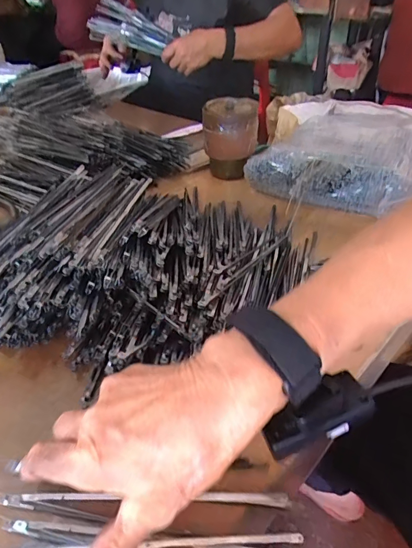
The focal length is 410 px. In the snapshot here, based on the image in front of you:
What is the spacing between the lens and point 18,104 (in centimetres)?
99.4

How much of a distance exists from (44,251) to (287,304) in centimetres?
21.9

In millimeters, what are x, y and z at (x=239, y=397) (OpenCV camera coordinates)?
(18, 66, 216)

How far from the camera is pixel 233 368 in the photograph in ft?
0.737

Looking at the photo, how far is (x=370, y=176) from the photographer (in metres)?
0.523

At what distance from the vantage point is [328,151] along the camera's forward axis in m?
0.558

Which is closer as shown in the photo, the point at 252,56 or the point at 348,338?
the point at 348,338

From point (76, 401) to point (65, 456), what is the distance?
0.108m

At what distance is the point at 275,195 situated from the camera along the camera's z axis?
617 millimetres

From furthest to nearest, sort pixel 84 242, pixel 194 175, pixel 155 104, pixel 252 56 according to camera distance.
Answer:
1. pixel 155 104
2. pixel 252 56
3. pixel 194 175
4. pixel 84 242

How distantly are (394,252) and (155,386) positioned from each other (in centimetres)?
16.2

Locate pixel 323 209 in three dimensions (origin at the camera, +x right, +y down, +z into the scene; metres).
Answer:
(0.164, -0.090, 0.567)

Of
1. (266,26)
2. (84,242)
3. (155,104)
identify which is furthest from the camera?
(155,104)

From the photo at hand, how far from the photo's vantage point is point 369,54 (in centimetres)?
229.7

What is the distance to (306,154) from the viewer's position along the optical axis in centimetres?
55.7

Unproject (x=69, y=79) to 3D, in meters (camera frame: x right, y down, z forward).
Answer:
(-0.358, -0.513, 1.069)

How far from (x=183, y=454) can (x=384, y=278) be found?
0.150 m

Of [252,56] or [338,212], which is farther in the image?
[252,56]

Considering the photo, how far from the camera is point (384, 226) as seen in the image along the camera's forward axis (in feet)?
0.844

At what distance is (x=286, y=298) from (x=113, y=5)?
101.6cm

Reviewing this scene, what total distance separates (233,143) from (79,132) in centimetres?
23.4

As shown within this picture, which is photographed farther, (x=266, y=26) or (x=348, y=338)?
(x=266, y=26)

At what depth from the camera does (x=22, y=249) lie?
0.378 metres
